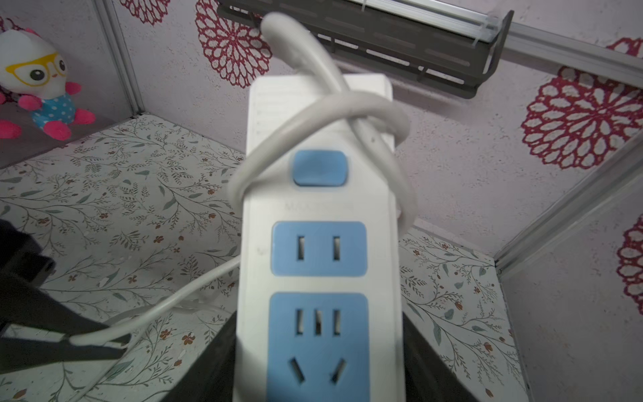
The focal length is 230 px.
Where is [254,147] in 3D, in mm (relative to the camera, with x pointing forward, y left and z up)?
(82, 24, 17)

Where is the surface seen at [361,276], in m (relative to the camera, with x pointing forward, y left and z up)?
(0.075, -0.014, -0.025)

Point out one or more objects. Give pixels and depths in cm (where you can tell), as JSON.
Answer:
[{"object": "cord", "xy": [334, 115]}, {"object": "power strip", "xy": [318, 205], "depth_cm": 7.8}]

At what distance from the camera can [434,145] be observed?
527 millimetres

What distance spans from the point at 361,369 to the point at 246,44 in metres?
0.649

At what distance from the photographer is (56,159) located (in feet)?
1.777

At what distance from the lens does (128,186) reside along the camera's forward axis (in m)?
0.529

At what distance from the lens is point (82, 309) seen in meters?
0.346

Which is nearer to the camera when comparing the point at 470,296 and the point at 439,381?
the point at 439,381

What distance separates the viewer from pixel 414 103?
49.2cm

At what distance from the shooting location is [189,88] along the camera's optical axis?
674mm

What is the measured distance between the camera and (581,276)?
426 mm

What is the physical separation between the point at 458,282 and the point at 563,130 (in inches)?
13.63

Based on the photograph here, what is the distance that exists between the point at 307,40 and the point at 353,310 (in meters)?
0.082

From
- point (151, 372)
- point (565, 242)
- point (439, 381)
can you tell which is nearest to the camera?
point (439, 381)

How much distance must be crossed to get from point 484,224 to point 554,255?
137 mm

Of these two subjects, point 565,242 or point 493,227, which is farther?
point 493,227

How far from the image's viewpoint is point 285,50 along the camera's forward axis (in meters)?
0.080
